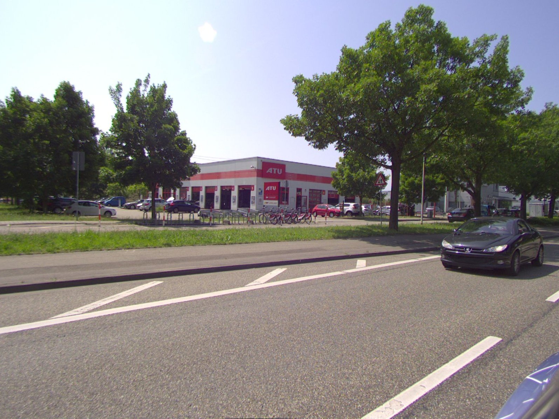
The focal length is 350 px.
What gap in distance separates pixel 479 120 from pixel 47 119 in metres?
24.8

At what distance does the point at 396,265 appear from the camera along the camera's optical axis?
946cm

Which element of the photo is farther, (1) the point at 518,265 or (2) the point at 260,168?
(2) the point at 260,168

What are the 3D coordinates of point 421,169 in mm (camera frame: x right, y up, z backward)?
(10653, 2886, -26679)

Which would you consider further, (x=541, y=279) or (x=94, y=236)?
(x=94, y=236)

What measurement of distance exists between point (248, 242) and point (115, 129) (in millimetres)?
13565

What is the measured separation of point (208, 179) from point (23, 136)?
32.8 m

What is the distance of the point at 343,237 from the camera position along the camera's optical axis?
14922 mm

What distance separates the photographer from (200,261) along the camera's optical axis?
8682 mm

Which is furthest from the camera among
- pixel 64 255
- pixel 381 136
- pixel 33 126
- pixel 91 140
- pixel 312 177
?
pixel 312 177

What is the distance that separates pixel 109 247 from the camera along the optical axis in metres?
9.66

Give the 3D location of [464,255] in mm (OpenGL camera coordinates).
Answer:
(4610, -1099, -8995)

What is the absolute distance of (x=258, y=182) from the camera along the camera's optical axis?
147ft

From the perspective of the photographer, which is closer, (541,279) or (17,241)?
(541,279)

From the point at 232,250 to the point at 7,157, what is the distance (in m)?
18.7

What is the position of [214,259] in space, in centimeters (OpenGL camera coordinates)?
(-170, -126, -893)

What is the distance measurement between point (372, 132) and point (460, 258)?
10.3m

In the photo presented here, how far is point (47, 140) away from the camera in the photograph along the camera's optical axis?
2174 centimetres

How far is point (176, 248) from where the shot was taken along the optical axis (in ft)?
33.5

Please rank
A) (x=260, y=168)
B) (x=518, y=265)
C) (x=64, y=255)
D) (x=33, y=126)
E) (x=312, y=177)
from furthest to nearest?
(x=312, y=177), (x=260, y=168), (x=33, y=126), (x=518, y=265), (x=64, y=255)

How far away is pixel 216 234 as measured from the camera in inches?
504

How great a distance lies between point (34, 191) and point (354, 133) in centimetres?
2146

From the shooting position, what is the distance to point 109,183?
20.6m
